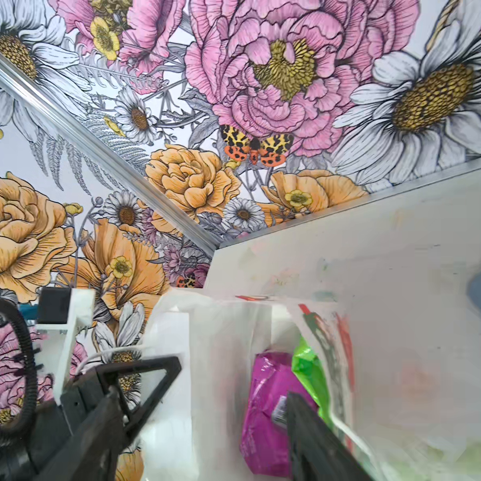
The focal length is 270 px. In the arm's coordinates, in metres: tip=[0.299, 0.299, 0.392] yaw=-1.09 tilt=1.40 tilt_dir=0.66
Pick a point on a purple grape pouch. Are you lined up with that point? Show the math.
Purple grape pouch: pixel (264, 446)
Where the gripper would land if lowered straight down: below the image
Offset right in the image ≈ -0.121 m
Offset up in the image ≈ 0.055 m
Image right, in the arm's axes = (cos(yaw), sin(yaw)) = (cos(-1.09), sin(-1.09)) = (0.462, -0.887)
Image up, in the arm's axes = (-sin(yaw), cos(yaw)) = (0.887, 0.462)
Move = offset right × image right + offset up × image up = -0.121 × (0.462, -0.887) + 0.055 × (0.887, 0.462) = (-0.007, 0.133) m
Target = tip + move = (0.299, 0.299) + (-0.007, 0.133) = (0.292, 0.432) m
Length of the move = √((-0.007)² + 0.133²) = 0.133 m
Lined up (within 0.02 m)? 0.133 ≥ 0.02, so no
